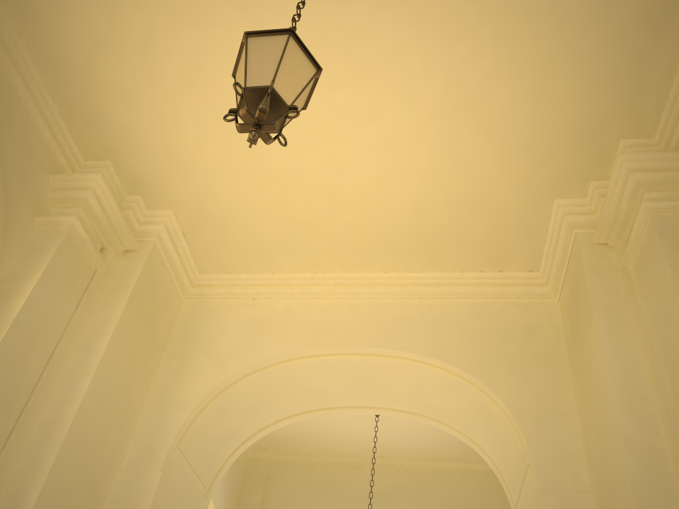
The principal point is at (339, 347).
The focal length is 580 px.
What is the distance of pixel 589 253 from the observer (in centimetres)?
556

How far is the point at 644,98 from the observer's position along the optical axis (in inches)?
194

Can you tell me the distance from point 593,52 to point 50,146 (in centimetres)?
502

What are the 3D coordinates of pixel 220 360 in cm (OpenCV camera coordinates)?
(-135, 16, 658)

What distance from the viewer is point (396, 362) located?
655 cm

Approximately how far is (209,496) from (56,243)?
11.1 feet

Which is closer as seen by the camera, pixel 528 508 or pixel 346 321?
pixel 528 508

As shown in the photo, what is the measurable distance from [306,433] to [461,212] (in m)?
5.30

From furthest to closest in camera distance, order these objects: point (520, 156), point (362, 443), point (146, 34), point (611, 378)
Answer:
point (362, 443) > point (520, 156) > point (146, 34) > point (611, 378)

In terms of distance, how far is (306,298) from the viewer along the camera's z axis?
6.99 m

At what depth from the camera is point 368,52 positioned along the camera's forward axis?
4884 mm

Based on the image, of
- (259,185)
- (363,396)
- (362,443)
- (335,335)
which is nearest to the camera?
(259,185)

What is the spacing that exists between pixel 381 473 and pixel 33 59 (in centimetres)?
790

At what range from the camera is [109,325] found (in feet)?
18.8

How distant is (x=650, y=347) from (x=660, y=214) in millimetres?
1092

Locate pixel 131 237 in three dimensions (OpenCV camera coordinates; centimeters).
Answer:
(-224, -118, 626)

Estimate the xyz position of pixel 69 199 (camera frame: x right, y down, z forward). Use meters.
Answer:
(-2.65, -1.45, 5.70)

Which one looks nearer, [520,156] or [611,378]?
[611,378]

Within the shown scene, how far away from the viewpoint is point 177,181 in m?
6.16

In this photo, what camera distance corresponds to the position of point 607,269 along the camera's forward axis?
17.8 feet

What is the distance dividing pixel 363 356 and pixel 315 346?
557 millimetres

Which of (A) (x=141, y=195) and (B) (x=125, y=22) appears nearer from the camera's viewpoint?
(B) (x=125, y=22)

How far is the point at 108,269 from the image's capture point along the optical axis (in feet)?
20.1
